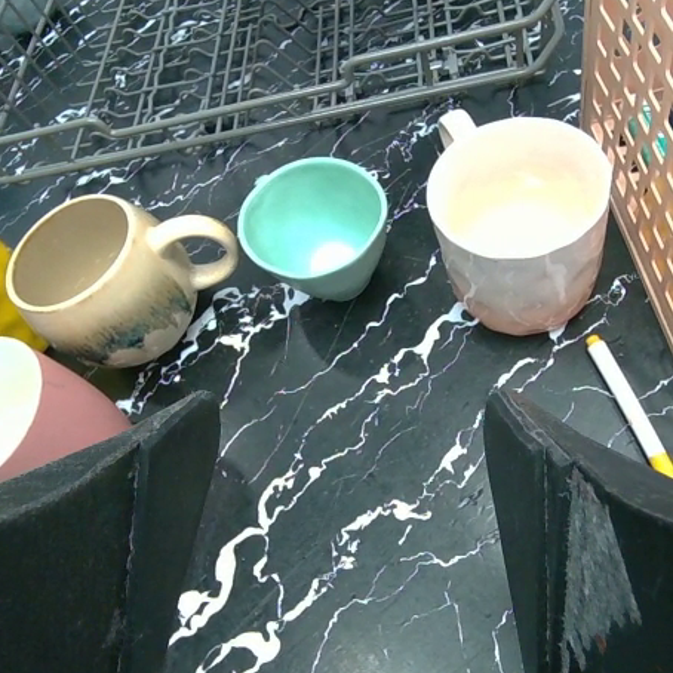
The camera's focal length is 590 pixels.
Suppose two grippers wait at opposite side edges of the image. Which one, left or right, has the shorter reach to the tan cup at pixel (104, 279)? -> left
If the image were rotated 180 degrees, which side of the teal cup at pixel (312, 223) would the tan cup at pixel (104, 279) be on, right or left? -> right
